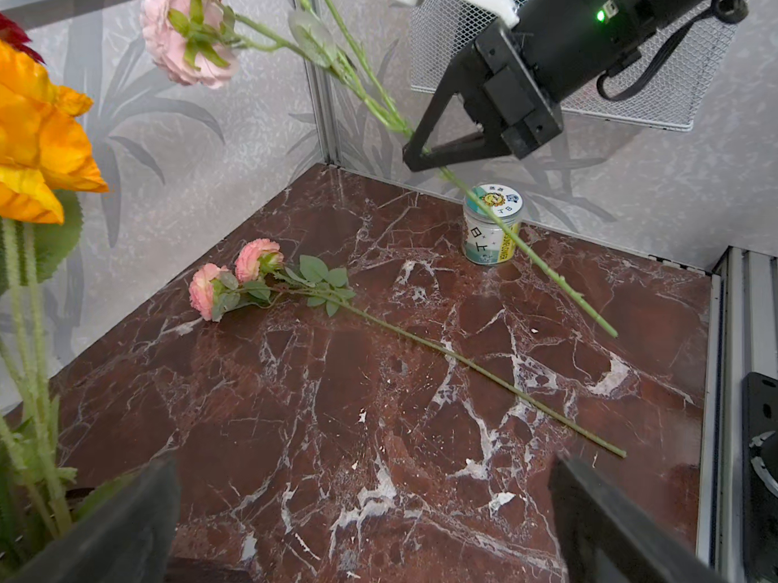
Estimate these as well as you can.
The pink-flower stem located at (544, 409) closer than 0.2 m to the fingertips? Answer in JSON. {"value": false}
